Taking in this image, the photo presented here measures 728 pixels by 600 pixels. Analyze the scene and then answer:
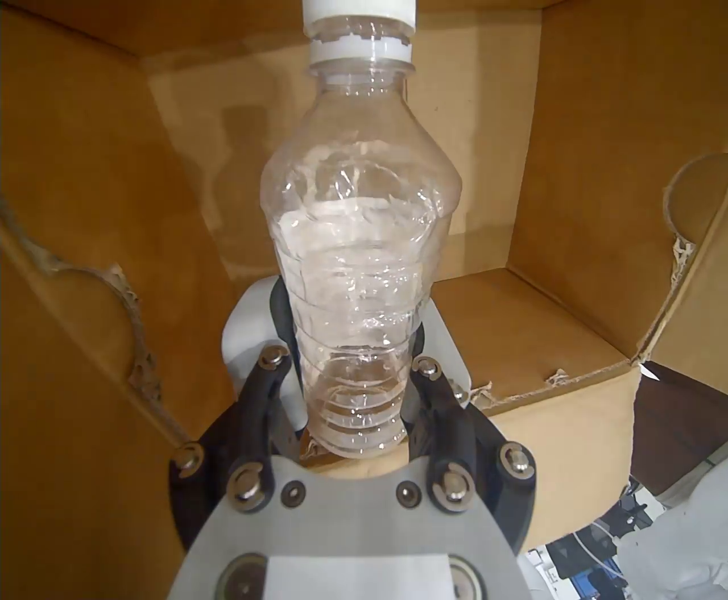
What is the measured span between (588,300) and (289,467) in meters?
0.254

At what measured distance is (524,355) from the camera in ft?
0.661

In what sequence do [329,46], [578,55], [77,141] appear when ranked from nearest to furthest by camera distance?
1. [329,46]
2. [77,141]
3. [578,55]

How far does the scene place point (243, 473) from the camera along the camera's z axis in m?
0.061

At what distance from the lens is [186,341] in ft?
0.505

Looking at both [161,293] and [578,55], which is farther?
[578,55]

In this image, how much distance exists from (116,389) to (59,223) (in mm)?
64

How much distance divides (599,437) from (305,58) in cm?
33.8

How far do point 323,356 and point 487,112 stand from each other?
0.798 feet

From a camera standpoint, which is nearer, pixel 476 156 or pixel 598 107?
pixel 598 107

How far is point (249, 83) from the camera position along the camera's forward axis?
0.581 ft

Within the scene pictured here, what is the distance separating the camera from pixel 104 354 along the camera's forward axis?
97 millimetres

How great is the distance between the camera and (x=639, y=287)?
0.169 metres

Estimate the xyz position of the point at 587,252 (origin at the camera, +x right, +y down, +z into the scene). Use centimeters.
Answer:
(18.3, -4.0, 20.3)

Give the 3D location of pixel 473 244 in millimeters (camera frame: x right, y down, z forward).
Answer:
(125, -61, 281)

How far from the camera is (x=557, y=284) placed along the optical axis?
0.238 metres

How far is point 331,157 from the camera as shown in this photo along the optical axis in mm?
74

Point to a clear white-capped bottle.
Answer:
[359,244]
